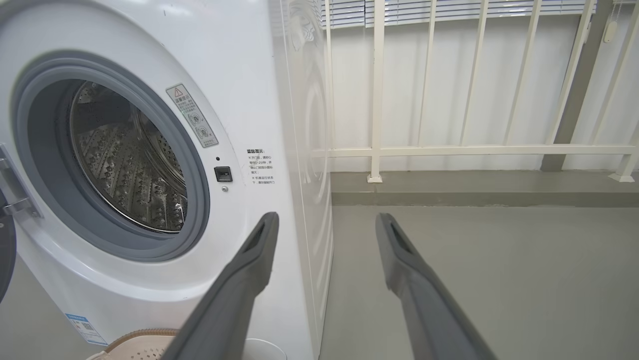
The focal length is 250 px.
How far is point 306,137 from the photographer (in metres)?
0.406

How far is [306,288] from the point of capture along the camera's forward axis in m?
0.422

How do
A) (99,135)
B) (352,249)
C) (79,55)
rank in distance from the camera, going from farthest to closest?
(352,249)
(99,135)
(79,55)

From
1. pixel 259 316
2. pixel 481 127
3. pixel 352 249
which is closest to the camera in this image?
pixel 259 316

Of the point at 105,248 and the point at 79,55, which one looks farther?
the point at 105,248

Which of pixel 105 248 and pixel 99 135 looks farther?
pixel 99 135

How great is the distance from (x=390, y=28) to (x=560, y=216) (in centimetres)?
112.0

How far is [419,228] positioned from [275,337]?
78.5cm

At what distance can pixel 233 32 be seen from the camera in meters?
0.251

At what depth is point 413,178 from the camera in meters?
1.330

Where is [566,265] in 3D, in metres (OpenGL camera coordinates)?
(0.822, -0.213, -0.774)

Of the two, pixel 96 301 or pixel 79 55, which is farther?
pixel 96 301

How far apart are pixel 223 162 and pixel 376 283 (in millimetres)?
631

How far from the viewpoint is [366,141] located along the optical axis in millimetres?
1302

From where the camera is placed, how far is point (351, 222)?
3.648 ft

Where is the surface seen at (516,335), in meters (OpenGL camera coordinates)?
(0.487, -0.332, -0.582)

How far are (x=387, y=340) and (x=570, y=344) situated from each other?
43.0cm

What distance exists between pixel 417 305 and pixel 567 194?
4.892 feet

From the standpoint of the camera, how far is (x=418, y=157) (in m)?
1.374

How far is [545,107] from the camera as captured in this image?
1107mm

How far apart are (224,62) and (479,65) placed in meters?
1.247

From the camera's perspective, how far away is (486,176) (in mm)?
1288

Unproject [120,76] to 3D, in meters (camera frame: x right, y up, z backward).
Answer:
(-0.255, 0.159, -0.303)
